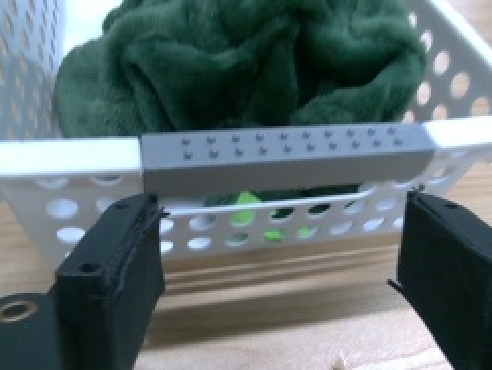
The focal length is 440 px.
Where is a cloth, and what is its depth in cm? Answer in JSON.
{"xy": [275, 45], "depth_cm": 15.8}
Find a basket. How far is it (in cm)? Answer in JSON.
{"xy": [57, 177], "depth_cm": 10.3}
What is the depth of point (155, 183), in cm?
11.0
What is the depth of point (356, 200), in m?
0.157
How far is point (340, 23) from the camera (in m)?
0.170
